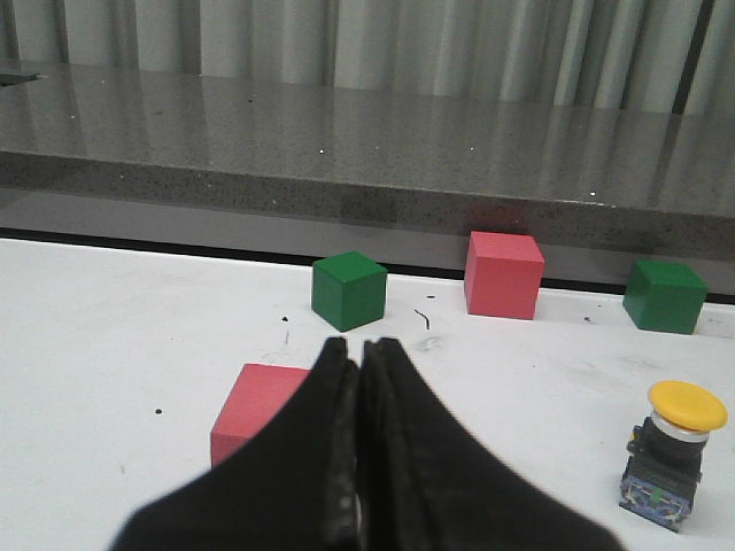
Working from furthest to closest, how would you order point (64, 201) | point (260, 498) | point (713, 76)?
point (713, 76) > point (64, 201) > point (260, 498)

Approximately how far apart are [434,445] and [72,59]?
1.316m

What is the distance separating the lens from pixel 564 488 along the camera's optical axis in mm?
339

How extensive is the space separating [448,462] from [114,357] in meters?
0.417

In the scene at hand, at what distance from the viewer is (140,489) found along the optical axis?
321 millimetres

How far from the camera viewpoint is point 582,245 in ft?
1.845

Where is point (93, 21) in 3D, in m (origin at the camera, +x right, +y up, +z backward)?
(-0.552, 0.460, -1.141)

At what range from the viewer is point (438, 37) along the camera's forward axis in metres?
1.090

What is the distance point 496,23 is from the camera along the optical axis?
109.6 cm

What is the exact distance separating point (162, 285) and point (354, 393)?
0.476m

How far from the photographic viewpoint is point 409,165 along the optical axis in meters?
0.628

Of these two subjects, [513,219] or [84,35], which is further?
[84,35]

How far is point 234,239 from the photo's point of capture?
60.1 centimetres

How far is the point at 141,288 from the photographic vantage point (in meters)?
0.531

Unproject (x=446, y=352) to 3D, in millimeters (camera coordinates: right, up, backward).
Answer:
(64, -85, -464)

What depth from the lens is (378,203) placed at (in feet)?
1.858

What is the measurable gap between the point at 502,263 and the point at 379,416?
0.418 m

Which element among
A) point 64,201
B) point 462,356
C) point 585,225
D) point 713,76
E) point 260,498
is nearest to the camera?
point 260,498

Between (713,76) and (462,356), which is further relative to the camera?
(713,76)

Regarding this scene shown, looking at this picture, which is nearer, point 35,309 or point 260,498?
point 260,498

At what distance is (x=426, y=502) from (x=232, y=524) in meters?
0.021

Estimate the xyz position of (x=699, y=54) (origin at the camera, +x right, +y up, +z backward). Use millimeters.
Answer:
(627, 370, -1074)

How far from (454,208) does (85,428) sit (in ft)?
1.199
